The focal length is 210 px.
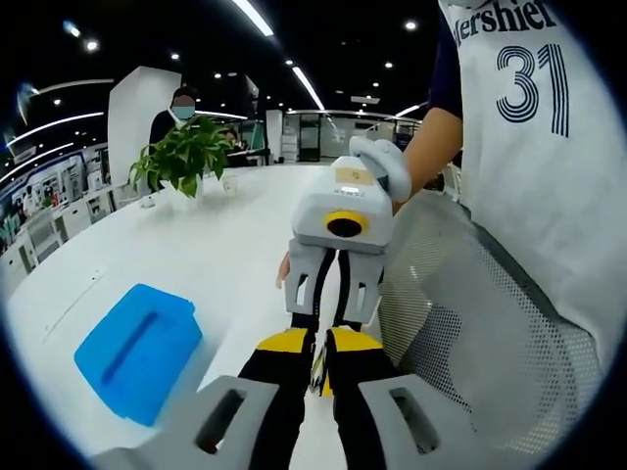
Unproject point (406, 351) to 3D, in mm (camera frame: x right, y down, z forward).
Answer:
(107, 138, 207)

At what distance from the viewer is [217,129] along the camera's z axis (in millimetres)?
603

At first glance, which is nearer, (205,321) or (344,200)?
(344,200)

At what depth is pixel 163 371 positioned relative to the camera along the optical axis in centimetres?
12.9

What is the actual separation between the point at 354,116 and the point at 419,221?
19.534 ft

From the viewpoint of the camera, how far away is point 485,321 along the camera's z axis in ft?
0.473

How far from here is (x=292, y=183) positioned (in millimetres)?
1040

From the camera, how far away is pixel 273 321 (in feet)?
0.815

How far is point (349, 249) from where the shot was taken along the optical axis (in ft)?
0.538

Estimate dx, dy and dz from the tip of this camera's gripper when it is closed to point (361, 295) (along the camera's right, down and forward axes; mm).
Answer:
(32, -11, 45)

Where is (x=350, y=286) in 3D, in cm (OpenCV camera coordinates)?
(2.6, 3.9, 16.1)

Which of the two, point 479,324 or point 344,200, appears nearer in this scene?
point 344,200

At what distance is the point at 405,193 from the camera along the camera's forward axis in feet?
0.467

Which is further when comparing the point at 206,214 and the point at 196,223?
the point at 206,214

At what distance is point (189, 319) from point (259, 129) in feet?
6.184

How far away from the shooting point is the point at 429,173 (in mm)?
246

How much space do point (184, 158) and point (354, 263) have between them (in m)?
0.574

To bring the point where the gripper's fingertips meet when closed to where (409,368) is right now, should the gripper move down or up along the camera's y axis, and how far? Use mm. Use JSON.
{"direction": "down", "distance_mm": 92}

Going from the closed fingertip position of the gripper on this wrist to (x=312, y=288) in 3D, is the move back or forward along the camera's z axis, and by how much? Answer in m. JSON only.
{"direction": "forward", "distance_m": 0.047}

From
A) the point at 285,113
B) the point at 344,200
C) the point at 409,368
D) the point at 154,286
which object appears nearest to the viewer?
the point at 344,200

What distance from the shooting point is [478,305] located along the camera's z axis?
0.163 metres

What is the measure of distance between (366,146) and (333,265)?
0.850 feet

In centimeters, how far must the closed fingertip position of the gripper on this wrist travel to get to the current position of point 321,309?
16.1

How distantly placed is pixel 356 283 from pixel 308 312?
45 mm

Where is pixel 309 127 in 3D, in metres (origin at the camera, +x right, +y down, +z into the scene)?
(-0.237, -3.108, 5.308)

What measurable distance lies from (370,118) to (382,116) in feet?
1.227

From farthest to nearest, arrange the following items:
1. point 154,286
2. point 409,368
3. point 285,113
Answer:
1. point 285,113
2. point 154,286
3. point 409,368
